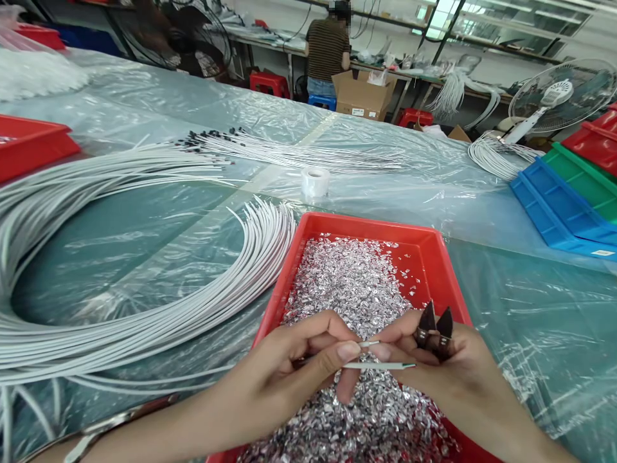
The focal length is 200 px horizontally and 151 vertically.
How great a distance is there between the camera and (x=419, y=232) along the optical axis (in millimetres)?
336

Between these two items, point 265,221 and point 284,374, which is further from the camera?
point 265,221

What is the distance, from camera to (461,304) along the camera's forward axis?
0.750 feet

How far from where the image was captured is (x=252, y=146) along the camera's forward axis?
23.05 inches

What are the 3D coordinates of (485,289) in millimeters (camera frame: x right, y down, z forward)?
(312, 137, 301)

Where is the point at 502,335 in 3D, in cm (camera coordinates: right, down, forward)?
(28.5, 20.6, 24.6)

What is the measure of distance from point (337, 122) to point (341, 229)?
70.4 cm

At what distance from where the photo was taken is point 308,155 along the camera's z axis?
58.6 centimetres

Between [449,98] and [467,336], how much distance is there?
8.353 ft

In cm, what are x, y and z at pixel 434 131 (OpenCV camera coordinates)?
(80.7, -86.7, 118.0)

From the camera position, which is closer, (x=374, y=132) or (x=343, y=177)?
(x=343, y=177)

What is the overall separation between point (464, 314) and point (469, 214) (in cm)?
36.9

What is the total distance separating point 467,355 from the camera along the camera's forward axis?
0.12 metres

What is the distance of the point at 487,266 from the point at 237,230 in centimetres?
48.4

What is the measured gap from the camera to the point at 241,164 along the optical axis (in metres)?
0.55

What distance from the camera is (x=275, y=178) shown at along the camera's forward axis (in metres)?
0.51

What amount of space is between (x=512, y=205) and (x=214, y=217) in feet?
2.48

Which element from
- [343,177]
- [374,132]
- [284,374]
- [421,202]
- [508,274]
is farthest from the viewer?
[374,132]

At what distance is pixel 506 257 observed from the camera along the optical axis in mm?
350

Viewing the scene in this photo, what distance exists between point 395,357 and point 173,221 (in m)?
0.43

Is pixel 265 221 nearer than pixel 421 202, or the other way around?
pixel 265 221

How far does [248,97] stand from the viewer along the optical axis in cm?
87.1

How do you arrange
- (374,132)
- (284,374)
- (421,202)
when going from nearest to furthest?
(284,374) → (421,202) → (374,132)
